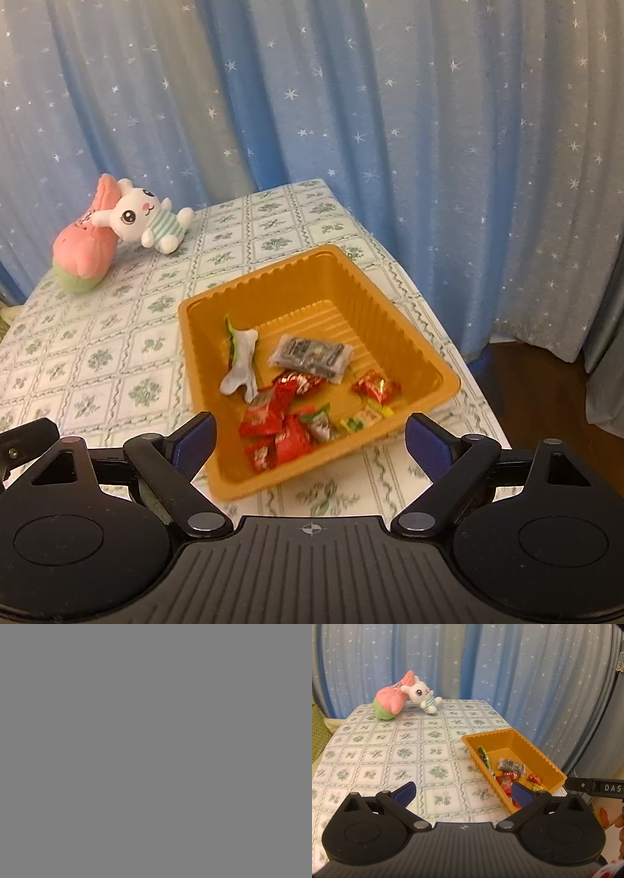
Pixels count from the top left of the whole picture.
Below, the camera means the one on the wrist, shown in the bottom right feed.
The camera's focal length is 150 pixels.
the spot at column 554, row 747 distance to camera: 1138 mm
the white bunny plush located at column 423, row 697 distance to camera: 578 mm
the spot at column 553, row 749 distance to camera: 1154 mm
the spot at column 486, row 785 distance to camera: 365 mm
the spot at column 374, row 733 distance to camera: 479 mm
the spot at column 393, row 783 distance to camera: 333 mm
